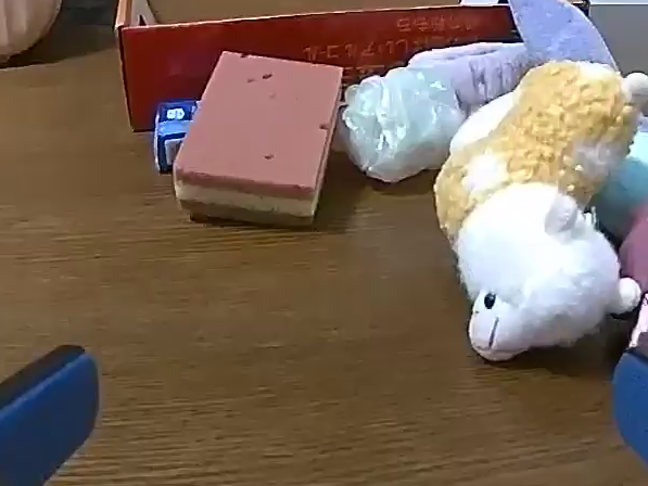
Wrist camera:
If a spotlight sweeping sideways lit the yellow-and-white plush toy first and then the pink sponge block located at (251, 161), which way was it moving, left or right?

left

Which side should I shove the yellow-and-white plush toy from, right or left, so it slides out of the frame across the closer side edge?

left

